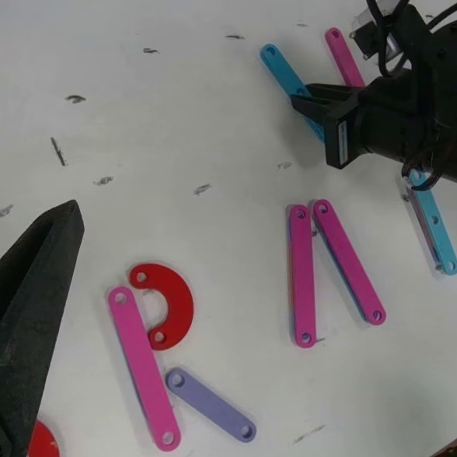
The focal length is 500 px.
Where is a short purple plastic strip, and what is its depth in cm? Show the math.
Pixel: (184, 385)
Edges: (167, 372), (253, 437)
Apparent size = √((253 − 167)² + (437 − 372)²) = 108 px
Real size ≈ 9.0 cm
Distance = focal length × real size / apparent size = 500 × 9.0 / 108 = 41.7 cm
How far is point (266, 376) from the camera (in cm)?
43.1
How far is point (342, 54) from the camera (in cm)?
53.6
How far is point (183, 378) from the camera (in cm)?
39.8
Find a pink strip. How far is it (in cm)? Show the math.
Pixel: (146, 378)
Edges: (117, 287), (171, 450)
Apparent size = √((171 − 117)² + (450 − 287)²) = 172 px
Real size ≈ 13.1 cm
Distance = focal length × real size / apparent size = 500 × 13.1 / 172 = 38.1 cm
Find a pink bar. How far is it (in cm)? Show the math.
Pixel: (301, 265)
Edges: (299, 205), (305, 347)
Apparent size = √((305 − 299)² + (347 − 205)²) = 142 px
Real size ≈ 12.9 cm
Distance = focal length × real size / apparent size = 500 × 12.9 / 142 = 45.4 cm
